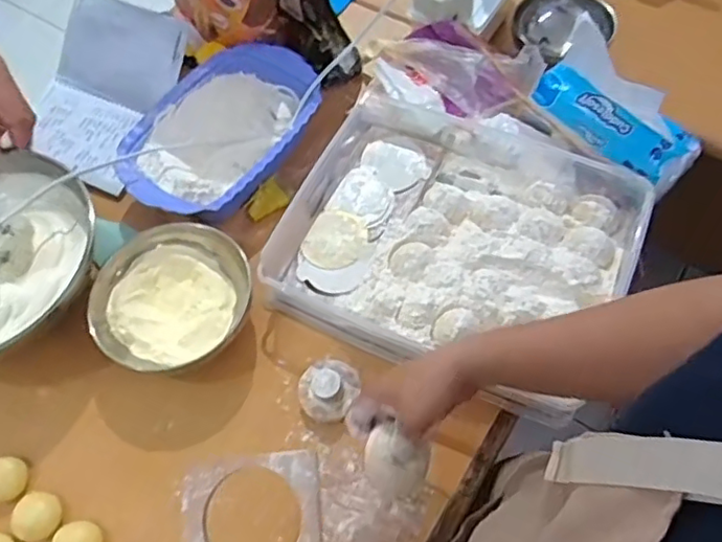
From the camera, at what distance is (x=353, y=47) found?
2.768 ft

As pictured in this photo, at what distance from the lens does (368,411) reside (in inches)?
21.64

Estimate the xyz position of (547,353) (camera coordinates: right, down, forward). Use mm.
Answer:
(140, 62, 480)

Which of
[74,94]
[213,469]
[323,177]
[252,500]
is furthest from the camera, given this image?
[74,94]

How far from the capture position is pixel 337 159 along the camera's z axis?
2.579 ft

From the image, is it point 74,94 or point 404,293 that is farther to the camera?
point 74,94

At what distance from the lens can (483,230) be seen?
0.717 metres

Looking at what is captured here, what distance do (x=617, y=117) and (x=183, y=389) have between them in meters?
0.555

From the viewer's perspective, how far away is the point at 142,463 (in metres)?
0.646

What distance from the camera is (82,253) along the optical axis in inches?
28.07

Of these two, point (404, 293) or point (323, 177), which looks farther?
point (323, 177)

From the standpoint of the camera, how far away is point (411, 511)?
0.612 meters

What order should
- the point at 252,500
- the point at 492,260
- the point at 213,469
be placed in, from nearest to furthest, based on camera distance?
1. the point at 213,469
2. the point at 252,500
3. the point at 492,260

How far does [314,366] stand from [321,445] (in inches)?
3.14

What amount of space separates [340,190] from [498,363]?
13.43 inches

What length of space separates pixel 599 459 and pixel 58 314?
0.637 meters

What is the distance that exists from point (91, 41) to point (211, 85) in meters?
0.187

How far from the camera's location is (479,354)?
49.0cm

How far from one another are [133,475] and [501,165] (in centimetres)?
53.2

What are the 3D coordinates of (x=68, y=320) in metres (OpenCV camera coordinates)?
(-0.333, 0.057, 0.730)

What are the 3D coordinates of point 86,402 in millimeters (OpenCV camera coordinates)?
(-299, 143, 697)

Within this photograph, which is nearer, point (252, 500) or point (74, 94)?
point (252, 500)

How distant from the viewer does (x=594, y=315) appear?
47.0 cm
